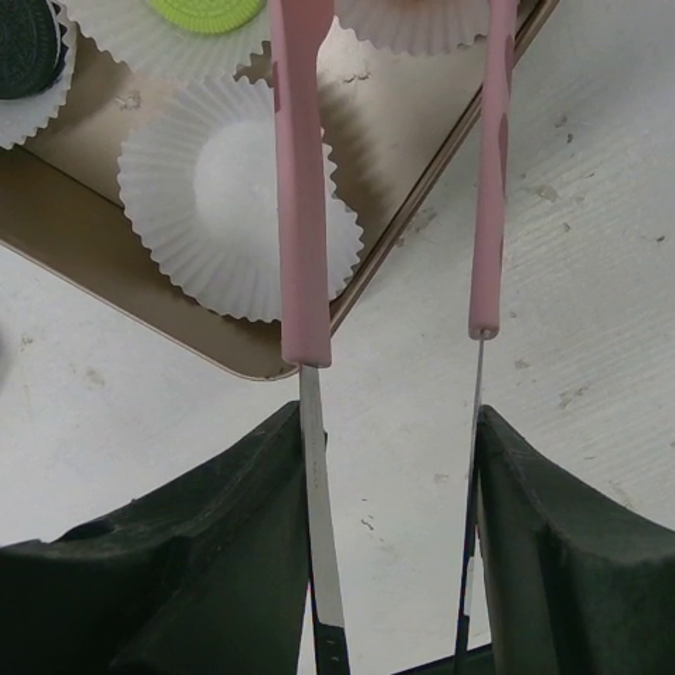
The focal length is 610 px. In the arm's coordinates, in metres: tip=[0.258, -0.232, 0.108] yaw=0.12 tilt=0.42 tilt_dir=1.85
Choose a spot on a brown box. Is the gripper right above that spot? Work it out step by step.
Brown box: at (33, 193)
Spot straight below the gripper: (421, 275)
Error right in the image ~ -0.131 m
Error up in the image ~ 0.036 m
Image right, in the arm's axes = (cos(yaw), sin(yaw)) = (cos(0.12), sin(0.12)) = (0.993, 0.120)
Image up, in the arm's axes = (-sin(yaw), cos(yaw)) = (-0.120, 0.993)
Move = error right * image right + error up * image up = -0.131 * (0.993, 0.120) + 0.036 * (-0.120, 0.993) = (-0.134, 0.020) m
Target = tip + move = (0.258, -0.232) + (-0.134, 0.020) = (0.124, -0.212) m
Distance to move = sqrt((-0.134)**2 + 0.020**2) = 0.135 m
Lined up (within 0.02 m)? 0.135 >= 0.02, so no
